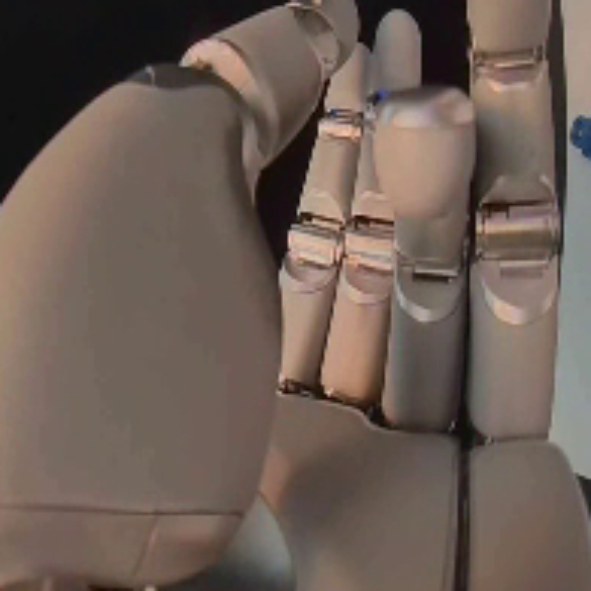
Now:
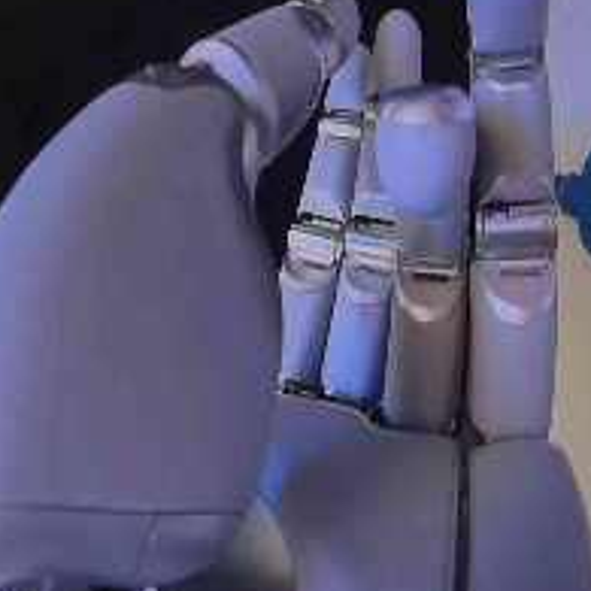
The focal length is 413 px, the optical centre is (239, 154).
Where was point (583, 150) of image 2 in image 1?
out of view
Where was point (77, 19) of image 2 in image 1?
out of view
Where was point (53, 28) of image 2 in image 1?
[64, 3]
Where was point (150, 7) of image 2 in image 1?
out of view
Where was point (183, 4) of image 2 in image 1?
out of view
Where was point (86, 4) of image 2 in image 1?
out of view
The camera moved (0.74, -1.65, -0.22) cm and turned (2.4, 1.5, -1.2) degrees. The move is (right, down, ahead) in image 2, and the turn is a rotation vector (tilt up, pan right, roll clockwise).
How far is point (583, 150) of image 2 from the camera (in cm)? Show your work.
In image 1: out of view, so can't triangulate
Depth ~ 21.9 cm
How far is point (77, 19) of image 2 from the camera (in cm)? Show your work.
In image 1: out of view, so can't triangulate
Depth ~ 75.5 cm
